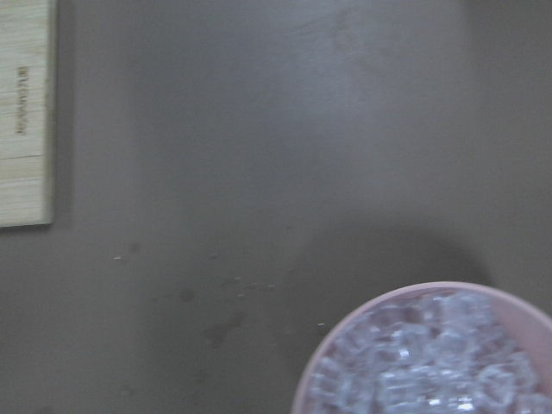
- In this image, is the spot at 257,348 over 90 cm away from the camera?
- nope
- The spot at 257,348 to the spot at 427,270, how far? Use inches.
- 6.7 in
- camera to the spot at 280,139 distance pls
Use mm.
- 385 mm
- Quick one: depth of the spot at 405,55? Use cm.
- 38.5 cm
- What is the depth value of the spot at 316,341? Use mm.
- 361 mm
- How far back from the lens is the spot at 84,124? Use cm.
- 40.8 cm
